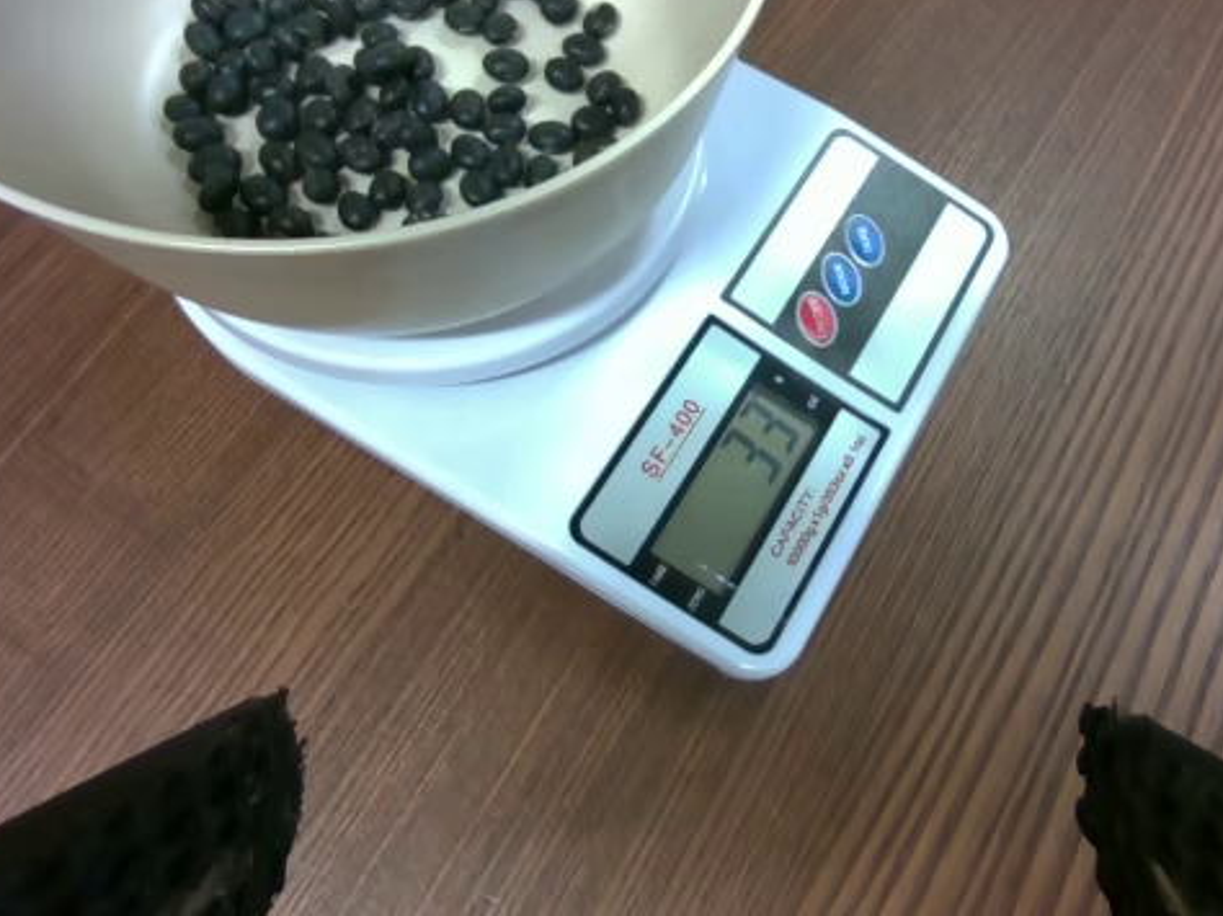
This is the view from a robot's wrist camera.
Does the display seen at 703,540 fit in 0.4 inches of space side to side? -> No
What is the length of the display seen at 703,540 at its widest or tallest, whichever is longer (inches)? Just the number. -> 2.0
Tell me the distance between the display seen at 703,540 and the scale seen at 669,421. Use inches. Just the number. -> 1.2
